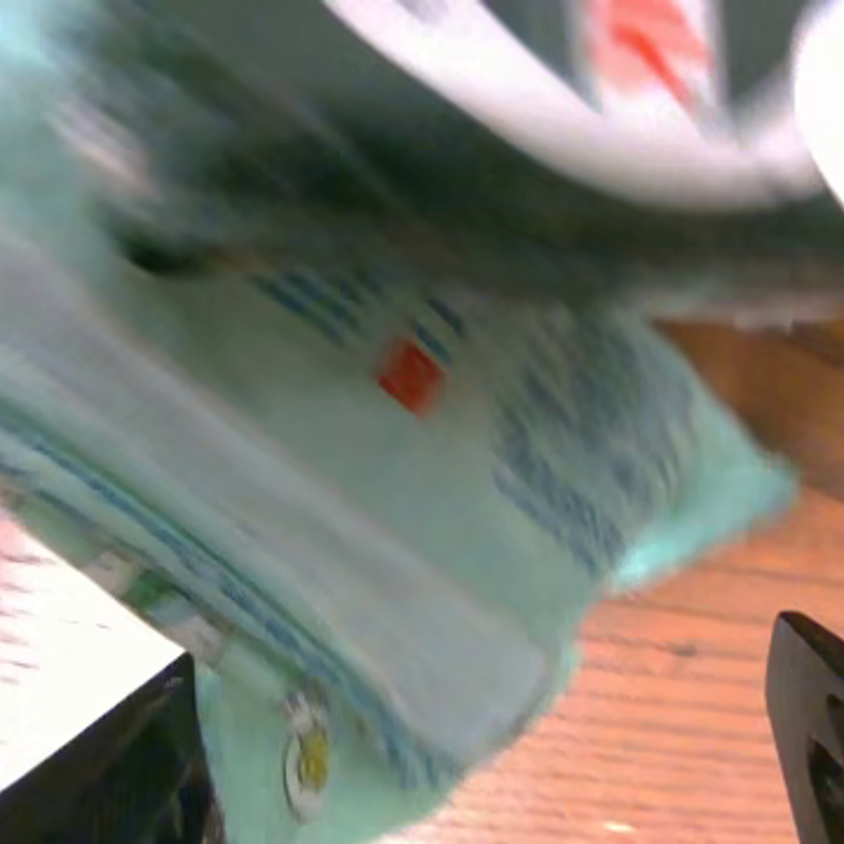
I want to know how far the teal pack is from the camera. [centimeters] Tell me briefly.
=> It's about 9.4 cm away.
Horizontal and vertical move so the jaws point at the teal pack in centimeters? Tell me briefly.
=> Go 1.5 cm to the left and 2.7 cm up.
